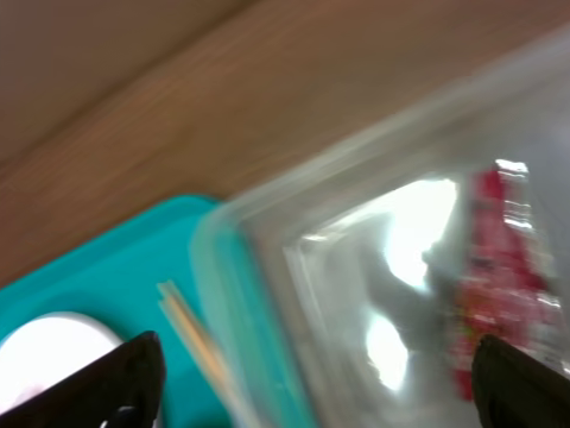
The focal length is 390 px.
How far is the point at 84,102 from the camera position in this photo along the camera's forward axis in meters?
0.369

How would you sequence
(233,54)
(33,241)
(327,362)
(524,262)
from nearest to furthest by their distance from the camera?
(524,262)
(327,362)
(233,54)
(33,241)

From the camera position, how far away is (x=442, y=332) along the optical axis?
23.2cm

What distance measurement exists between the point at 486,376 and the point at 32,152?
1.432ft

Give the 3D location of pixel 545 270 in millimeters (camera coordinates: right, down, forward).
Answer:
(156, 34, 217)

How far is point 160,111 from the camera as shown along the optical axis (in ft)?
1.120

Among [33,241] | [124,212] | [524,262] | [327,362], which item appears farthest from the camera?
[33,241]

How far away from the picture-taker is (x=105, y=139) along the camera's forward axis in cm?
36.2

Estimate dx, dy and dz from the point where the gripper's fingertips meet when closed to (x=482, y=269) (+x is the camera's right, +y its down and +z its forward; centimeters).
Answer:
(10.4, -0.3, 11.5)

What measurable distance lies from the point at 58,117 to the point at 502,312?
396 mm

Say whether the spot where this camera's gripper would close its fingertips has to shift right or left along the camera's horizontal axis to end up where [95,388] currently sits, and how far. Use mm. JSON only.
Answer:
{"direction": "left", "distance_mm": 41}

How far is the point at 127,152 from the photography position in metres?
0.351

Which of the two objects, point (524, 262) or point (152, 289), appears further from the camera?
point (152, 289)

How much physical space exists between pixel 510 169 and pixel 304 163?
0.454ft

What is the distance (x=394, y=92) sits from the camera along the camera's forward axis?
0.266 m

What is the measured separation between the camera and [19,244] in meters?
0.389

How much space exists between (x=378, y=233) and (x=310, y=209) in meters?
0.050

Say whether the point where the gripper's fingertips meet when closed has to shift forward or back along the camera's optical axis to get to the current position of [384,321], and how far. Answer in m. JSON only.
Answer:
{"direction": "forward", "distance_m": 0.154}

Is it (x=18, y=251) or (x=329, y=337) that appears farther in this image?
(x=18, y=251)

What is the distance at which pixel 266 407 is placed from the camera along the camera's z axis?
27.0cm

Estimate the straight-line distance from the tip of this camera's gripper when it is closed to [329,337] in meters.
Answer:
0.176

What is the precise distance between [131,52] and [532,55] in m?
0.305

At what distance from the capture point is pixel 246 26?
0.317 m

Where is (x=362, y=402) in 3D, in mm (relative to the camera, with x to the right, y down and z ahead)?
(51, 124, 249)

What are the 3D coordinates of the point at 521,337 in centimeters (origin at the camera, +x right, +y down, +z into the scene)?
(12.4, 6.5, 19.2)

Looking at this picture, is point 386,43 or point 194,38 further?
point 194,38

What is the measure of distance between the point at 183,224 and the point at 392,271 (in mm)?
169
